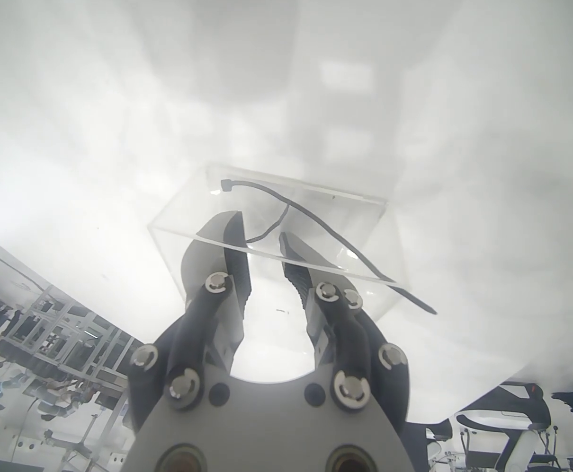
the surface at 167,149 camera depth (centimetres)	10.7
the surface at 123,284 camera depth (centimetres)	25.0
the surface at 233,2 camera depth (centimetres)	6.4
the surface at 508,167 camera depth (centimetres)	8.2
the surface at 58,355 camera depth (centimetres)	236.8
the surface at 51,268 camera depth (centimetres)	27.2
